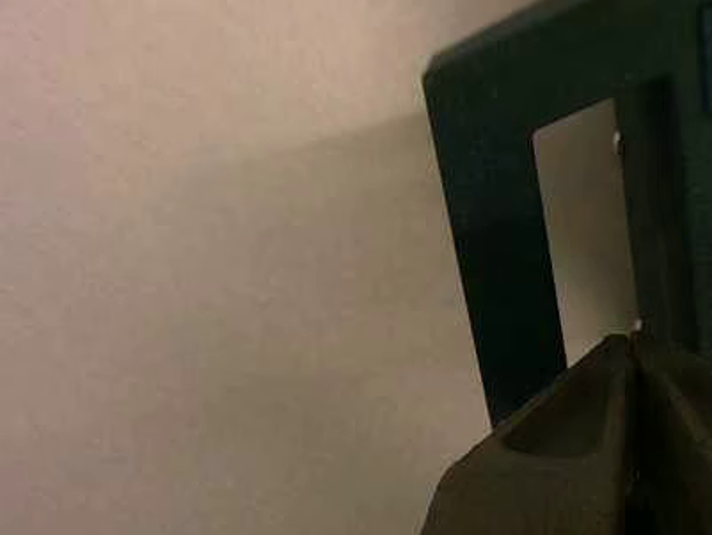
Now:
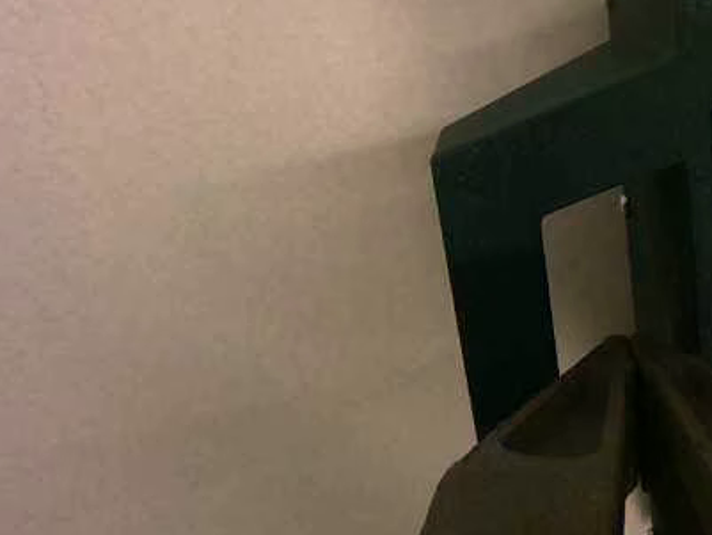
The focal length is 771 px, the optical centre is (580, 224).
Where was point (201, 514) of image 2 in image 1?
[220, 464]
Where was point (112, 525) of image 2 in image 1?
[138, 476]
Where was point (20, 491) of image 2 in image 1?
[54, 443]
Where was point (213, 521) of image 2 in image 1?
[232, 471]
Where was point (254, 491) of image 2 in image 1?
[270, 441]
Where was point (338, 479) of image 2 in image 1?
[347, 429]
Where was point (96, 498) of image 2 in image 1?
[124, 450]
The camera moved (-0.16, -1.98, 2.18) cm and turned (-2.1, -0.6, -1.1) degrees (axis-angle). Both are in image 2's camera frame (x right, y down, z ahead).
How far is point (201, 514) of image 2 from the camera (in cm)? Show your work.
Match in image 1: (220, 464)
Lens distortion: small
With the camera's turn undone = (220, 464) rotated by (2.1, 0.6, 1.1) degrees = (229, 426)
Parallax in y = 426 - 514 = -88 px
Pixels from centre = 426 - 224 = 202 px
Depth = (focal length · move down - pixels from centre · move ahead) / parallax = (771 · (-1.98) - 202 · 2.18) / (-88) = (-1526.58 - 440.36) / (-88) = -1966.94 / (-88) = 22.4 cm
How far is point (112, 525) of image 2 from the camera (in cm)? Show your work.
Match in image 1: (138, 476)
Lens distortion: small
With the camera's turn undone = (138, 476) rotated by (2.1, 0.6, 1.1) degrees = (149, 435)
Parallax in y = 435 - 525 = -90 px
Pixels from centre = 435 - 224 = 211 px
Depth = (focal length · move down - pixels from centre · move ahead) / parallax = (771 · (-1.98) - 211 · 2.18) / (-90) = (-1526.58 - 459.98) / (-90) = -1986.56 / (-90) = 22.1 cm
